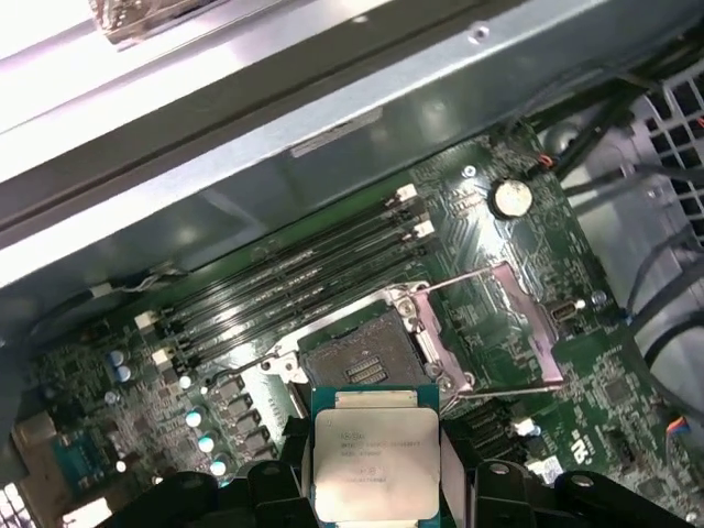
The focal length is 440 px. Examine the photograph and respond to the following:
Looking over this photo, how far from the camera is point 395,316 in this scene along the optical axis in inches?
9.30

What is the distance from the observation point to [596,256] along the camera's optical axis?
0.785ft

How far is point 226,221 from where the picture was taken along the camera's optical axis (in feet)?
0.56

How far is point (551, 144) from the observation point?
0.849 ft

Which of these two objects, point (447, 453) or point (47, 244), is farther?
point (447, 453)

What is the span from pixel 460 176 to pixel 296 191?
0.11m

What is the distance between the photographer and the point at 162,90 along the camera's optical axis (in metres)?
0.26

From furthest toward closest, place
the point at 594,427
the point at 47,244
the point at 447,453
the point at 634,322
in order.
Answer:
the point at 594,427
the point at 634,322
the point at 447,453
the point at 47,244

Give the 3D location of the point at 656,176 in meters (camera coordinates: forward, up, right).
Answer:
(0.255, 0.055, 0.180)

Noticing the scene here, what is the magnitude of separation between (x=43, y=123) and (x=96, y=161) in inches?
8.65

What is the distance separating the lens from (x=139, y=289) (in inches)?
8.61

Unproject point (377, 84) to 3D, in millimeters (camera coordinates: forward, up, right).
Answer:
(90, 39, 5)

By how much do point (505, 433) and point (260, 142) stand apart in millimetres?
212

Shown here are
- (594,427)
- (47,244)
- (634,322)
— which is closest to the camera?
(47,244)

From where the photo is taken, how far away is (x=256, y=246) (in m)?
0.24

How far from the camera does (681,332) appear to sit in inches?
9.76

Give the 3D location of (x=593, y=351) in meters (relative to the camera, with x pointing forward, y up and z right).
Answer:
(0.244, -0.046, 0.136)

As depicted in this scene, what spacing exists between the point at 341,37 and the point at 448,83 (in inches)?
1.11

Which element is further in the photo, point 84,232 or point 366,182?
point 366,182

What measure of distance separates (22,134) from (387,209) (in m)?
0.22

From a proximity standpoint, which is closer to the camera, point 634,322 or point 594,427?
point 634,322

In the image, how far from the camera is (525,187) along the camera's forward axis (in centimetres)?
23.7

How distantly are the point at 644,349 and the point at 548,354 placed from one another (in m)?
0.11
